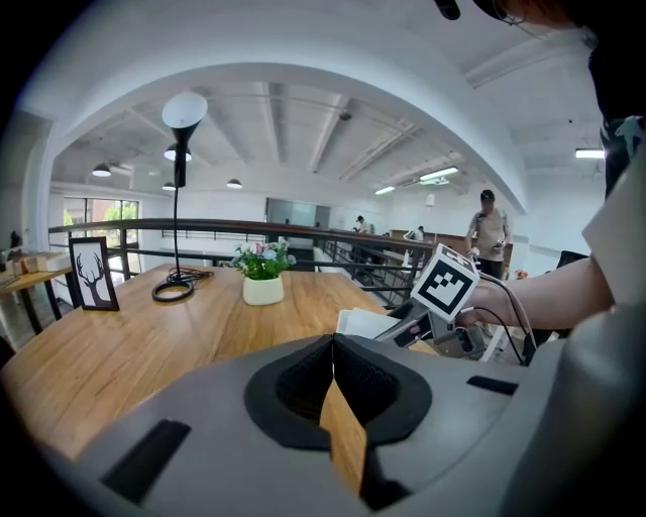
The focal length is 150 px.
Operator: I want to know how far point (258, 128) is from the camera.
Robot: 329.6 cm.
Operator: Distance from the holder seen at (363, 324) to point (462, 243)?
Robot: 466.7 cm.
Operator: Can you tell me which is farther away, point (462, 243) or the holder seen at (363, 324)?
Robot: Point (462, 243).
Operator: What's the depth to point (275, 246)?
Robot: 46.7 cm.
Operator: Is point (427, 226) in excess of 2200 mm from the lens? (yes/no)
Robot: Yes.
